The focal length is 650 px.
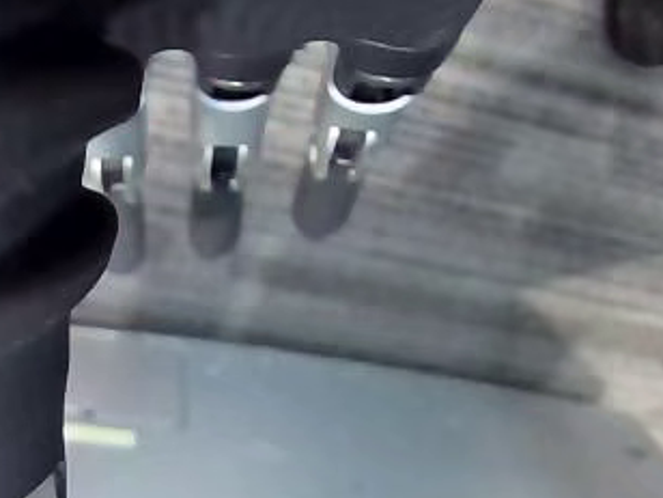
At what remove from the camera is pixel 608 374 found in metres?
0.70

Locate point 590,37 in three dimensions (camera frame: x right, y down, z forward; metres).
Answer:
(0.186, -0.151, 0.577)

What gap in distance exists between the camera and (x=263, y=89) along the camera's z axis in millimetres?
154

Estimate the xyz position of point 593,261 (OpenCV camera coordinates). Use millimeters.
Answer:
(225, 17, 649)

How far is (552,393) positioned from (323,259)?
28.7 cm

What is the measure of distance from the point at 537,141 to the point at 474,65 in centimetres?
8.5

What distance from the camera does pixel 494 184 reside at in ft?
1.95

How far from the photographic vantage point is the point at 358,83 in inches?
5.11

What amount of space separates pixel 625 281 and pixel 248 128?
56.9 cm

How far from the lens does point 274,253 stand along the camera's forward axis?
556 millimetres

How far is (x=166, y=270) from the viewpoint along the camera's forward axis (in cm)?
53.4

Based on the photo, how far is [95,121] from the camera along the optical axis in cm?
6.8

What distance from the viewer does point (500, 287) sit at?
0.63 metres

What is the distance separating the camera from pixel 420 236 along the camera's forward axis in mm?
591

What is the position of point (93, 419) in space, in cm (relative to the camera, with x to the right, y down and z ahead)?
(-15.9, 11.3, 41.1)
